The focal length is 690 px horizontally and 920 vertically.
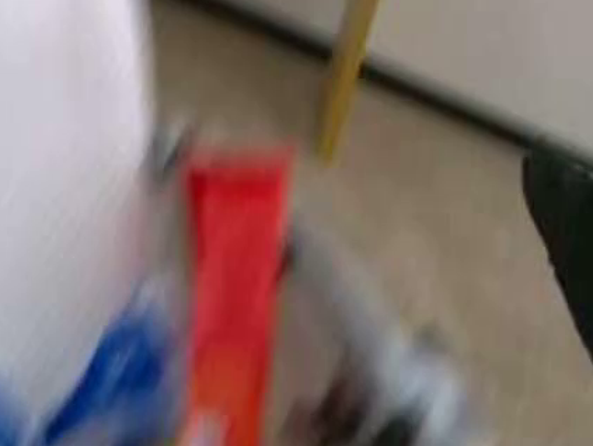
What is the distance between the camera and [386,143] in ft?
4.902

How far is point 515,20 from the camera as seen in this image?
1681 mm

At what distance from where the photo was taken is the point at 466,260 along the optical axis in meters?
1.245

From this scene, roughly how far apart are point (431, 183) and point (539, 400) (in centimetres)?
48.4

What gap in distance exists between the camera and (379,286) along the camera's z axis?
1.070 meters

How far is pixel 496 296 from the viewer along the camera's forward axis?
1187 mm

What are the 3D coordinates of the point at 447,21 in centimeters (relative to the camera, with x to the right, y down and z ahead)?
(35.3, -36.2, 168.8)

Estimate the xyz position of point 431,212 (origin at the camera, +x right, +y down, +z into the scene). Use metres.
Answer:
(0.245, -0.017, 1.335)

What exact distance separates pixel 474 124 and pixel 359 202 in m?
0.627

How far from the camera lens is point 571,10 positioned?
1.670 m

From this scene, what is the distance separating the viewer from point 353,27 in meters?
1.261

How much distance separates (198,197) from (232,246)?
0.059 feet

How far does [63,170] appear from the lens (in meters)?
0.251

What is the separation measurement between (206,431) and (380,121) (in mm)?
1376

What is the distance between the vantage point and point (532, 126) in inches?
69.05

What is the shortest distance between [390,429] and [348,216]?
95.7 cm

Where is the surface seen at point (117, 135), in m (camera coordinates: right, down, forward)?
(-0.070, -0.026, 0.260)
